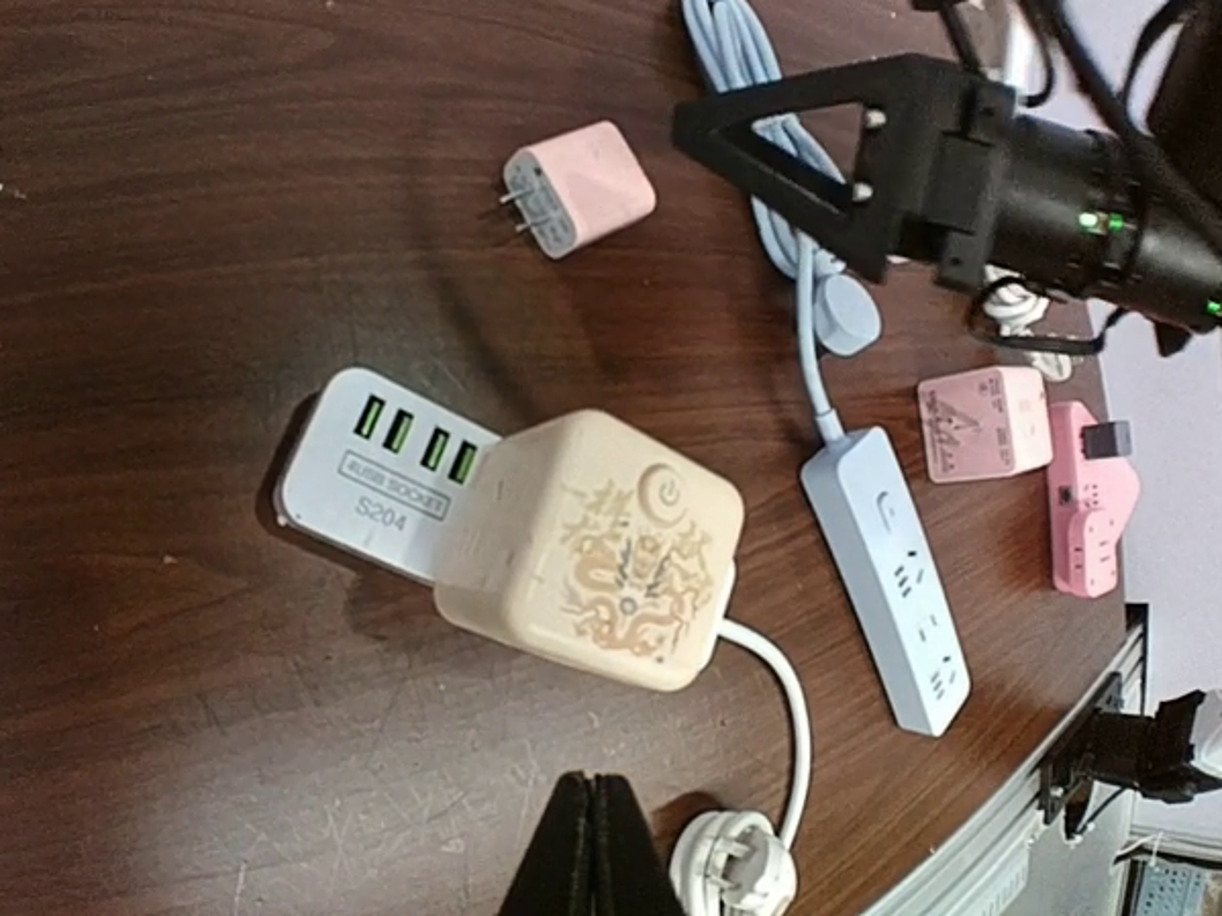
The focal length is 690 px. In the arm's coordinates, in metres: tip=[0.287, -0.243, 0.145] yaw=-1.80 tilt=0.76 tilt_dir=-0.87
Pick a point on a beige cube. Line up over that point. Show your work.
Beige cube: at (590, 543)
Spot straight below the gripper: (384, 665)
Error right in the picture: about 0.025 m
Error up in the picture: about 0.041 m
Picture right, in the arm's axes = (cos(yaw), sin(yaw)) = (cos(-1.80), sin(-1.80)) = (-0.227, -0.974)
Picture up, in the arm's axes = (-sin(yaw), cos(yaw)) = (0.974, -0.227)
Move = error right * picture right + error up * picture up = 0.025 * (-0.227, -0.974) + 0.041 * (0.974, -0.227) = (0.034, -0.034) m
New position = tip + move = (0.287, -0.243) + (0.034, -0.034) = (0.321, -0.277) m
Length of the move = sqrt(0.034^2 + (-0.034)^2) = 0.048 m
Lined up to begin with (within 0.02 m)? 0.048 >= 0.02, so no
